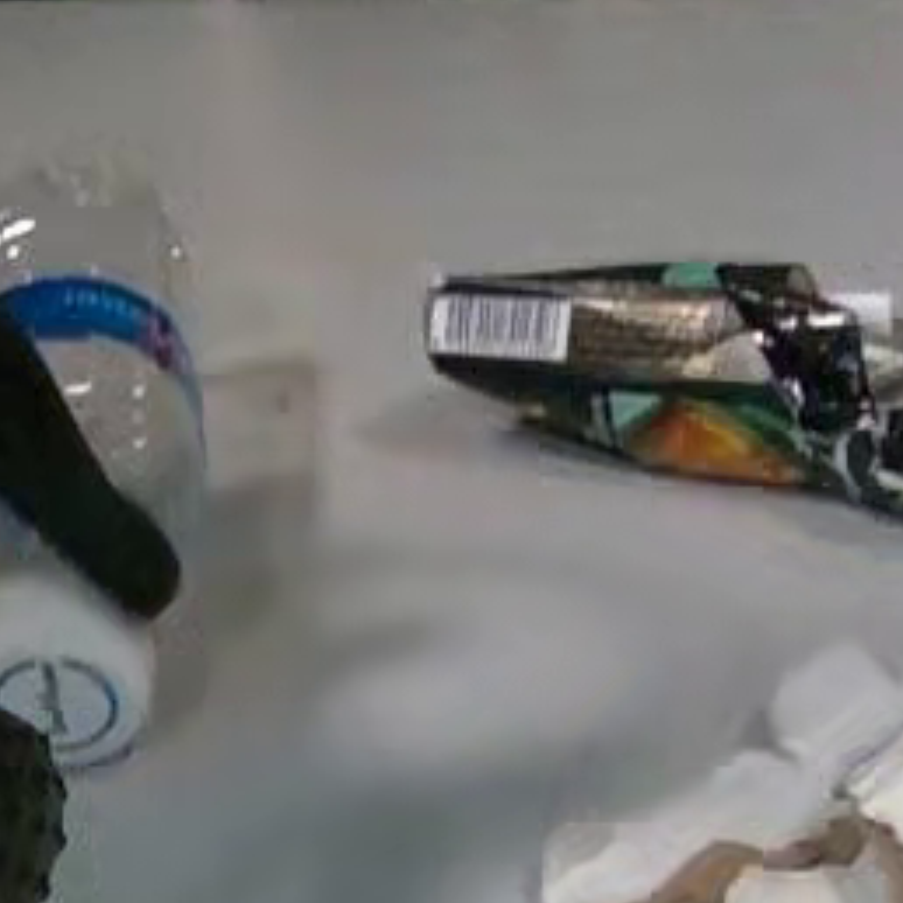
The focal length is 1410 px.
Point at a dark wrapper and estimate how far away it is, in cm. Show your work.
Location: (712, 372)
Edges: (763, 485), (807, 272)
Size in pixels = sqrt((807 - 763)^2 + (485 - 272)^2) = 217 px
True size: about 4.2 cm
Distance = focal length * true size / size in pixels = 1410 * 4.2 / 217 = 27.3 cm
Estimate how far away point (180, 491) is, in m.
0.259
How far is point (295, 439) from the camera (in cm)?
30.9
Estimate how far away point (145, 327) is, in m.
0.272
